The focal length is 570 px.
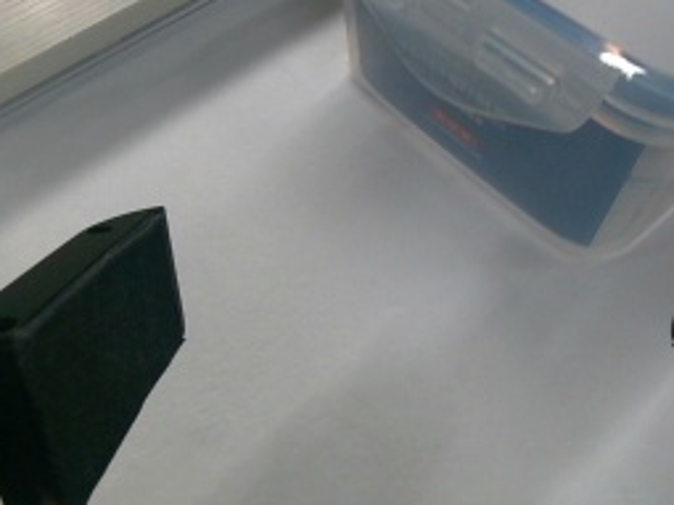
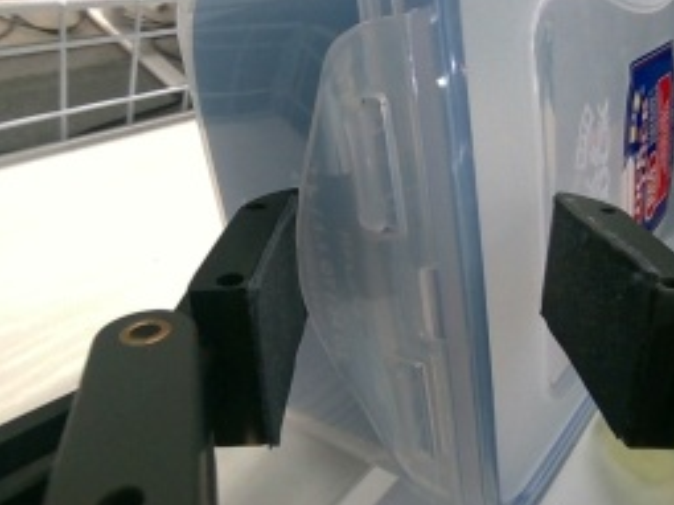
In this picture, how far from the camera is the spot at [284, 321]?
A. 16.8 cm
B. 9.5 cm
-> B
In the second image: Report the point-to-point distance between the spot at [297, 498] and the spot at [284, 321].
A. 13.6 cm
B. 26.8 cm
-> B
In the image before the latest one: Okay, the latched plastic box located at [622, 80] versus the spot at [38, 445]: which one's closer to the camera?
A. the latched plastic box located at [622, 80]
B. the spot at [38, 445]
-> B
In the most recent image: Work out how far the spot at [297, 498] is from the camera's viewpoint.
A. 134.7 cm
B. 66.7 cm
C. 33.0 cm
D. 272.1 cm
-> C
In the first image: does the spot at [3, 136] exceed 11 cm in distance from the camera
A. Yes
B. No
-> A
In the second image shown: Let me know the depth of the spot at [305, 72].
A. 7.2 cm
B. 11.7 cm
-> B
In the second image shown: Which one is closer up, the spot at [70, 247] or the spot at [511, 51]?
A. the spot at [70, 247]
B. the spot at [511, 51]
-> B
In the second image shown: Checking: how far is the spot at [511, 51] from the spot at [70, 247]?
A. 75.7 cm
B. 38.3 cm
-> B
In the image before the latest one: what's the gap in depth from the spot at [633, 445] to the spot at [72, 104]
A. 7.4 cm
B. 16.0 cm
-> A
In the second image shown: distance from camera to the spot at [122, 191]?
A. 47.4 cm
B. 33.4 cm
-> A
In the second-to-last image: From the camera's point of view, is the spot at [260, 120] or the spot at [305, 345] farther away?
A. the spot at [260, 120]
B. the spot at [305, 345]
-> A
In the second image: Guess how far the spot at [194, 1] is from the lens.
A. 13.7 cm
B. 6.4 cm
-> A
